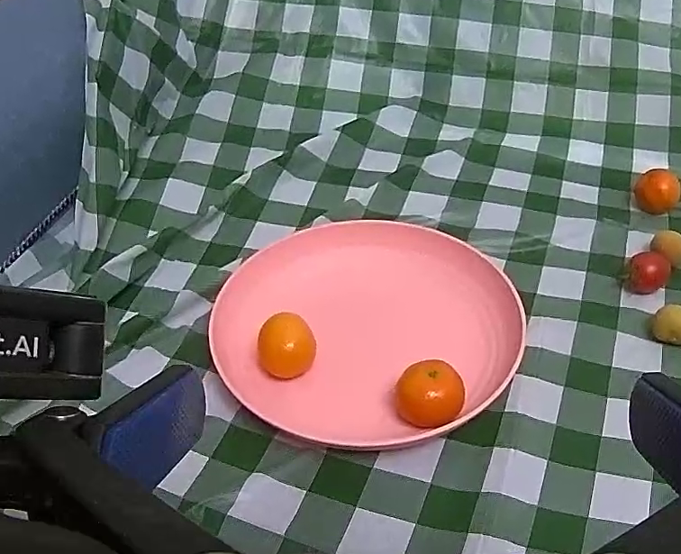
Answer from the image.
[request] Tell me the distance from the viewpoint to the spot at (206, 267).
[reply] 49.8 centimeters
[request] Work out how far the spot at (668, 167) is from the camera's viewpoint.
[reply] 55.1 centimeters
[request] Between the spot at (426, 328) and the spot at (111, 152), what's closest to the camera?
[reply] the spot at (426, 328)
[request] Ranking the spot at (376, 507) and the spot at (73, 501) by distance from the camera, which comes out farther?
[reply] the spot at (376, 507)
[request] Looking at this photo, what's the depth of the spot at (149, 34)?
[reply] 57.1 centimeters
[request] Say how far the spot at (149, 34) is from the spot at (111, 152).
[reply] 13.6 centimeters
